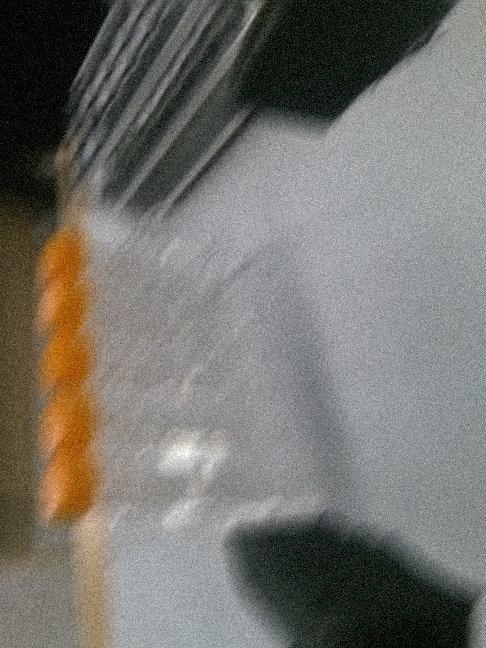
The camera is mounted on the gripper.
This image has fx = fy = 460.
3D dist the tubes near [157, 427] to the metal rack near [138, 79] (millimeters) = 211
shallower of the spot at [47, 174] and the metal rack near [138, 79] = metal rack near [138, 79]
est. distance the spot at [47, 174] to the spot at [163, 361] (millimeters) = 1537
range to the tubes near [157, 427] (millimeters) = 178
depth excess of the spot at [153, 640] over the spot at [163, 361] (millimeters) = 83
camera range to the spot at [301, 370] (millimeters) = 237
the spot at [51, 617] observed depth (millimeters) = 1933
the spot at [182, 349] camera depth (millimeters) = 207
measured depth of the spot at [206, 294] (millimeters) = 231
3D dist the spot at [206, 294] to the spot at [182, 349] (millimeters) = 36
